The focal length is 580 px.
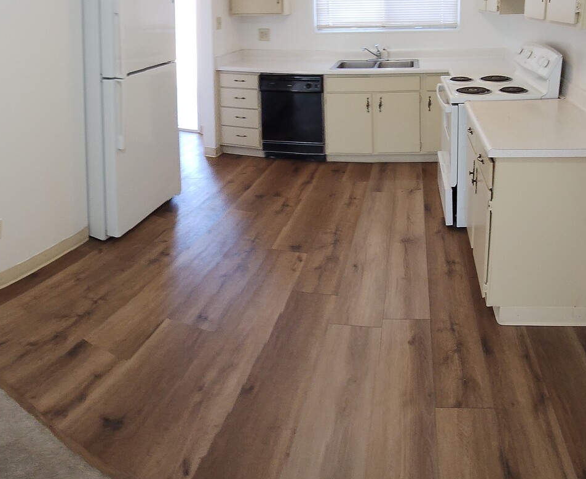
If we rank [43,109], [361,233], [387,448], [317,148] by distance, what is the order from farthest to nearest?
1. [317,148]
2. [361,233]
3. [43,109]
4. [387,448]

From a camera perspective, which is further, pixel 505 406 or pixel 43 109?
pixel 43 109

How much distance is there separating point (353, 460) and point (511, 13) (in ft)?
12.2

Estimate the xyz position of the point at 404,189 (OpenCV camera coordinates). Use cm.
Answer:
(82, -42, 478)

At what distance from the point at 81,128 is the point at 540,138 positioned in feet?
7.67

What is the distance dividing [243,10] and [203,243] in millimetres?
2961

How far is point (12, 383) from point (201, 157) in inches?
146

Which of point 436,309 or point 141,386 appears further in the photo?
point 436,309

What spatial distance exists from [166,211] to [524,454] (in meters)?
2.65

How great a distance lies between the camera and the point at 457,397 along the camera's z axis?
2.36 metres

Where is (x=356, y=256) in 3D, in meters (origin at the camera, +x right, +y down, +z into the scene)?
(0.33, 0.07, 3.51)

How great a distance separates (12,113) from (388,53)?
4106 mm

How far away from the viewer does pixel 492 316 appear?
9.57 ft

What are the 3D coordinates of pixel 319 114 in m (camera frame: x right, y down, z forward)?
(0.21, -1.16, 5.37)

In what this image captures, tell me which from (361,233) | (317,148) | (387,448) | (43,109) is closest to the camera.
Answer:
(387,448)

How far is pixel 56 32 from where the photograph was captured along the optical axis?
2.86 meters

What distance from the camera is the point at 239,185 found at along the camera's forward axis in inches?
188

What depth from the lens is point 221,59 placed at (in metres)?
5.45

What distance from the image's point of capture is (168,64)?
372 centimetres

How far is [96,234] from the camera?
11.5ft

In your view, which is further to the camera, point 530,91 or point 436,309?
point 530,91

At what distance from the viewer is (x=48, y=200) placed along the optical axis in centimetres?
304

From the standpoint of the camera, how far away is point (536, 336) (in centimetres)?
280
